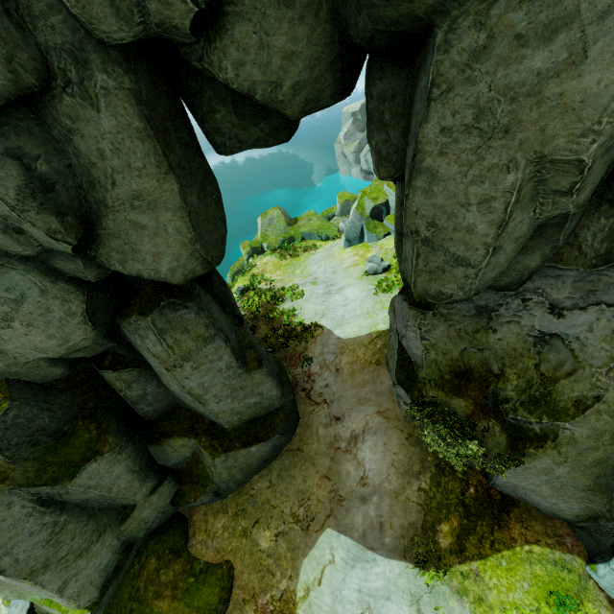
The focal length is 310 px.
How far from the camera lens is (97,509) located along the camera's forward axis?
8.99 meters

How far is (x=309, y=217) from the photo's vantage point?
89.8ft

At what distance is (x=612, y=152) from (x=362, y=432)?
352 inches

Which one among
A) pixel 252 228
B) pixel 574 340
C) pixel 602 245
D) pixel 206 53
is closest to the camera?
pixel 206 53

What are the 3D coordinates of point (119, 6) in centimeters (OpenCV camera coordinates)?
(-192, -308, 314)

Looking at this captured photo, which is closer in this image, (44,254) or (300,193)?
(44,254)

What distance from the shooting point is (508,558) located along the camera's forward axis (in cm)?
695

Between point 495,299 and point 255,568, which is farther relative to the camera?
point 255,568

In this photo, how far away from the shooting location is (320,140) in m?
72.9

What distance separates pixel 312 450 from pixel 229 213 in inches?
1972

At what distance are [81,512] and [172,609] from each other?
12.1ft

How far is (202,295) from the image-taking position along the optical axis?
324 inches

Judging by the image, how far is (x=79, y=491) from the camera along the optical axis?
808 centimetres

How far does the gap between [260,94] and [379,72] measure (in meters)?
1.74

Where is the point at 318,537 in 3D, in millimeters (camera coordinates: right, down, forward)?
(330, 6893, 9172)

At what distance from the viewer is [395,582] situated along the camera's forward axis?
8.25m

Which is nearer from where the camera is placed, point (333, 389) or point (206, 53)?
point (206, 53)

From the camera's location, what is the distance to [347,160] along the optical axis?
43906 mm

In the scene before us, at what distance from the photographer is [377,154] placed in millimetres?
5227

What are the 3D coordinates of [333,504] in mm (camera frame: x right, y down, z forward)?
(828, 6186, 9633)

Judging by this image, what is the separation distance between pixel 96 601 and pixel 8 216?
1096 cm

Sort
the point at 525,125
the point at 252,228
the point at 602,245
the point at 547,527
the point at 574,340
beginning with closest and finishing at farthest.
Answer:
1. the point at 525,125
2. the point at 602,245
3. the point at 574,340
4. the point at 547,527
5. the point at 252,228

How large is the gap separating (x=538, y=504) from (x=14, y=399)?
41.0 ft
